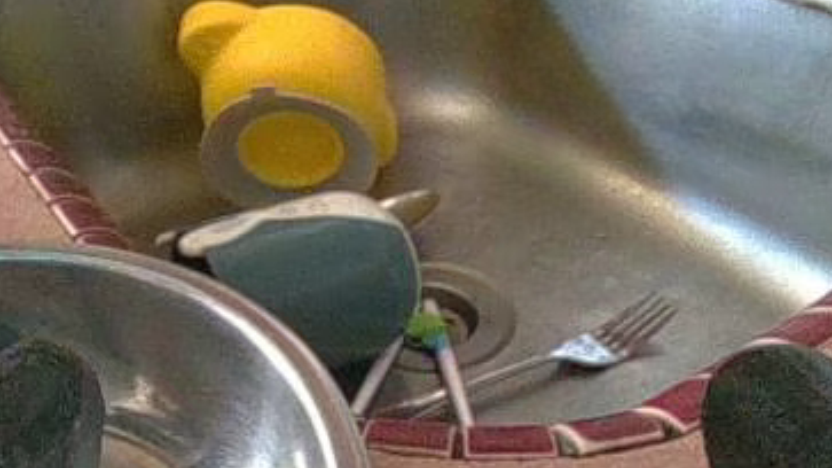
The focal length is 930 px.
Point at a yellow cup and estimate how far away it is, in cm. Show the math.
Position in the image: (294, 86)
Opposite edges: (203, 107), (386, 79)
Size in pixels = sqrt((386 - 203)**2 + (107 - 79)**2) = 185 px
True size ~ 9.8 cm
Depth = focal length * true size / size in pixels = 930 * 9.8 / 185 = 49.3 cm
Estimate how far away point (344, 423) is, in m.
0.155
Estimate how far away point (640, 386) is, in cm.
40.2
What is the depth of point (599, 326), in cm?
43.4
